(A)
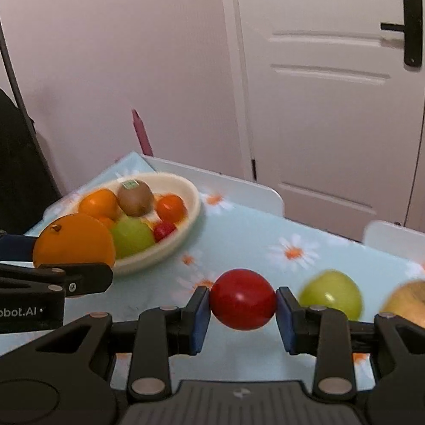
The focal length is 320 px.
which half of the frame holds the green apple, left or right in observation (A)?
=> right
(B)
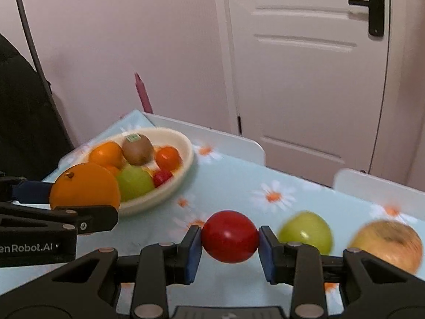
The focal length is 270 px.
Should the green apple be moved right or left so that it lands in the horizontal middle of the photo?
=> left
